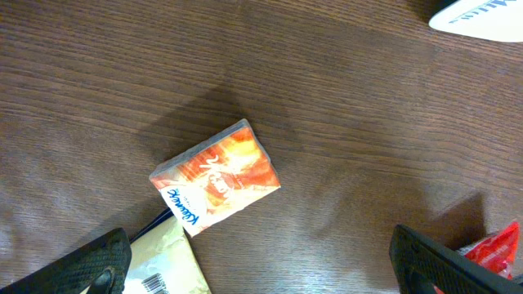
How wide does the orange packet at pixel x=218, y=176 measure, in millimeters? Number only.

73

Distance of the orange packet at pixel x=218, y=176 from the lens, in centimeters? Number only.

17.3

